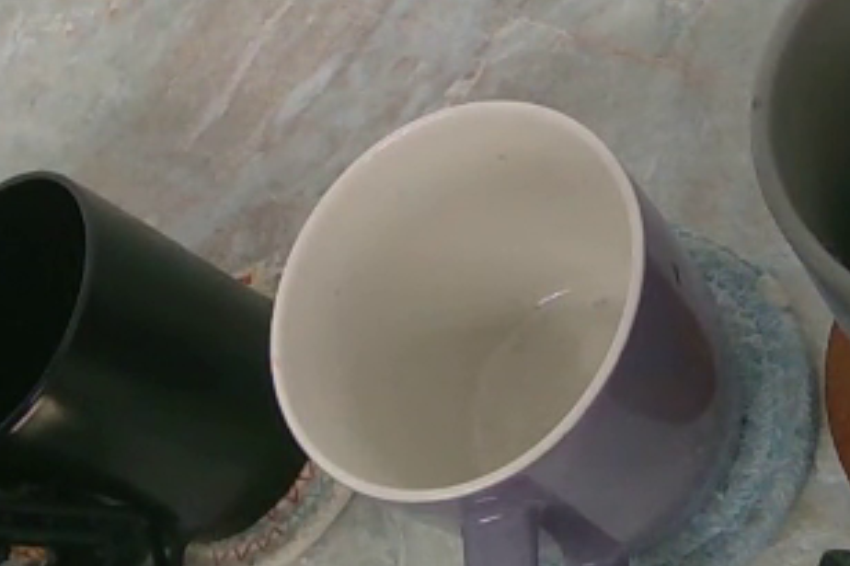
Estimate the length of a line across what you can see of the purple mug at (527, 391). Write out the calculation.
Actual size ≈ 10.5 cm
Edge pixels: (351, 166), (644, 540)
Size in pixels = sqrt((644 - 351)^2 + (540 - 166)^2) = 475 px
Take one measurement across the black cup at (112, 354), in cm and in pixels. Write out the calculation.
Actual size ≈ 7.1 cm
Edge pixels: (66, 489), (156, 230)
Size in pixels = sqrt((156 - 66)^2 + (489 - 230)^2) = 274 px
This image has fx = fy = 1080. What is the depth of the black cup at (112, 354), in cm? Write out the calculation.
Depth = focal length * actual size / size in pixels = 1080 * 7.1 / 274 = 28.0 cm
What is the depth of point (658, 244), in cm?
20.8
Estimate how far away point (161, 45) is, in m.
0.482
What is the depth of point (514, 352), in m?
0.303
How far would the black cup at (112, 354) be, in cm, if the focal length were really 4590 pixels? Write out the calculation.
Depth = focal length * actual size / size in pixels = 4590 * 7.1 / 274 = 118.9 cm
